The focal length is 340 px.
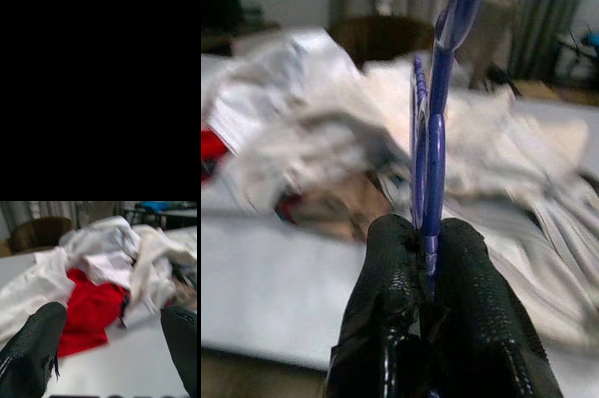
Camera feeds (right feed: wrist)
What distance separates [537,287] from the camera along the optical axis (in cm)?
24.8

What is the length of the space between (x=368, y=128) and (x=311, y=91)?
0.075m

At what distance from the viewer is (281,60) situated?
33.7 centimetres

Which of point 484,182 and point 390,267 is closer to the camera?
point 390,267

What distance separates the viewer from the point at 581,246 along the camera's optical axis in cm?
27.2

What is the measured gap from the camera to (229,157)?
31.1cm

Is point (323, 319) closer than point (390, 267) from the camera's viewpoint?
No

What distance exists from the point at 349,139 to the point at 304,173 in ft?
0.190

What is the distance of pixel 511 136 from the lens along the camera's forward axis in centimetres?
40.8

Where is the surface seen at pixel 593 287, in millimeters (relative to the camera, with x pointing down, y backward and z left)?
(66, -252, -144)

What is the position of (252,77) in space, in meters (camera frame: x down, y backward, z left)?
(-0.129, -0.353, 0.157)

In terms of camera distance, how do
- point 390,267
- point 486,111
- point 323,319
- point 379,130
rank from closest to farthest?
point 390,267
point 323,319
point 379,130
point 486,111

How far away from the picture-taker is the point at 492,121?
1.415ft

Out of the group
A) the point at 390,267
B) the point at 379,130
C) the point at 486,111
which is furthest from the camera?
the point at 486,111

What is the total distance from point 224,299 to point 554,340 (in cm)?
22.0

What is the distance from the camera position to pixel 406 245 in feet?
0.259

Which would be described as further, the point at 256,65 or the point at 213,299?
the point at 256,65

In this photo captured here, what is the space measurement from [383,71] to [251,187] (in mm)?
219

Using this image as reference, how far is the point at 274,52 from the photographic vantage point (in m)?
0.340

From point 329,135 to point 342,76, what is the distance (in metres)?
0.082

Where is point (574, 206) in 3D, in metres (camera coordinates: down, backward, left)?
(0.007, -0.294, -0.151)

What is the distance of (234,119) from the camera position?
0.324m

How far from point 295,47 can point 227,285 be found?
0.787 feet
